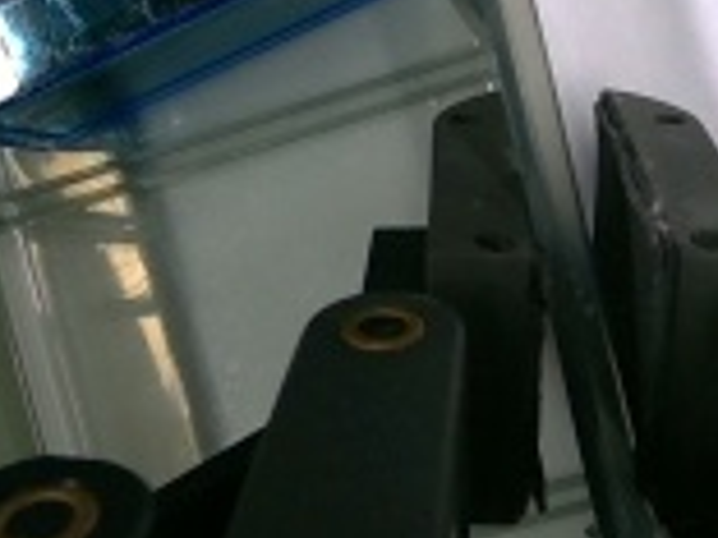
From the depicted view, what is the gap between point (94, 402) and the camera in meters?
0.12

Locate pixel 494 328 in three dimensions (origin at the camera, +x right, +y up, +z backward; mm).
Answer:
(10, -4, -75)

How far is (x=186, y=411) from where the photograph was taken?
0.12m

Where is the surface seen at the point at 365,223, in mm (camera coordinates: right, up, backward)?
(1, 5, -113)

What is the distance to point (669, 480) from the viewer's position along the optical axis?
2.95 inches

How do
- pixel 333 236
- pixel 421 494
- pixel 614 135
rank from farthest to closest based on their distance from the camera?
pixel 333 236 > pixel 614 135 > pixel 421 494

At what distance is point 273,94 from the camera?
115mm

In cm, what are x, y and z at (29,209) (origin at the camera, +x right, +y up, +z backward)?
(-3.6, 0.7, -11.7)

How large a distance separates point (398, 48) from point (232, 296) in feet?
0.11

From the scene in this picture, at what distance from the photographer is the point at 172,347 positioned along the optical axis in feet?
0.39

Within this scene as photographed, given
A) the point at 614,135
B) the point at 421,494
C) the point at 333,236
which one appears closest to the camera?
the point at 421,494

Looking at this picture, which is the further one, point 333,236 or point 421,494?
point 333,236

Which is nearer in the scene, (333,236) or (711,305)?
(711,305)

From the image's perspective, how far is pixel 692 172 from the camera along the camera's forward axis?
8.1cm

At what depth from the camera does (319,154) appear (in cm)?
11.4

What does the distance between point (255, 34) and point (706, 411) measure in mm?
62

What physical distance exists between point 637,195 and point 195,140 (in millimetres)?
56

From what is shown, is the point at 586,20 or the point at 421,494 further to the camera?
the point at 586,20

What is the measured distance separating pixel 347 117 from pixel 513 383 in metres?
0.05

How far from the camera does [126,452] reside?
0.11 meters

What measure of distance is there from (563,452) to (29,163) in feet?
0.21

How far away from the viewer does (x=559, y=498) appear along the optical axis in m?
0.10
